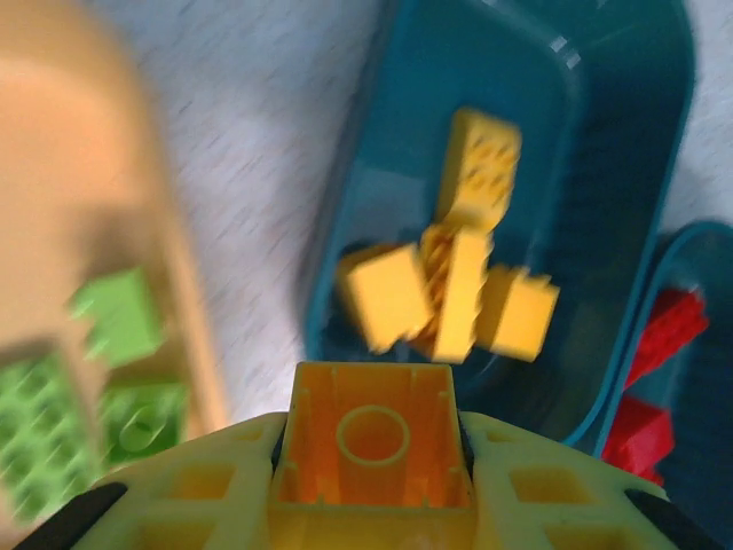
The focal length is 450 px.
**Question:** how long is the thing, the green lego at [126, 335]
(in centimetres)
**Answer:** 3.3 cm

